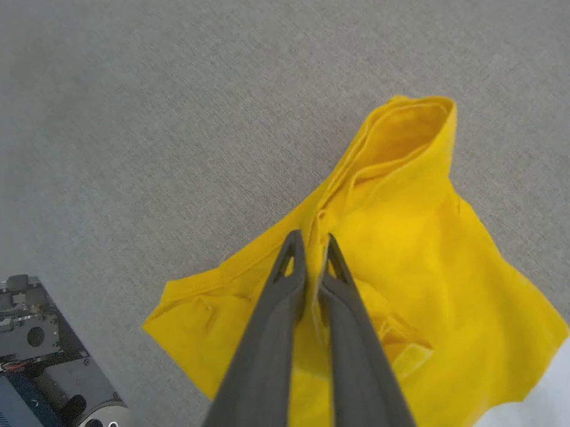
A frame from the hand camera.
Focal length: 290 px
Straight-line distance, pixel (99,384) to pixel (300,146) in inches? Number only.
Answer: 7.9
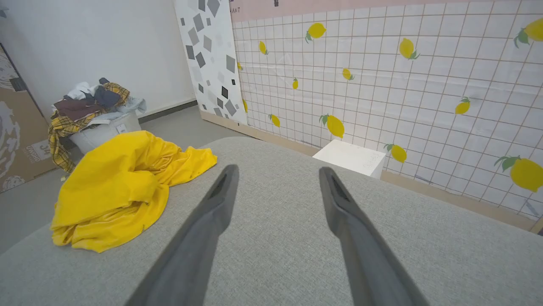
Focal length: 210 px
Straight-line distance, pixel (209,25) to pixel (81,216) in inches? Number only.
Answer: 45.9
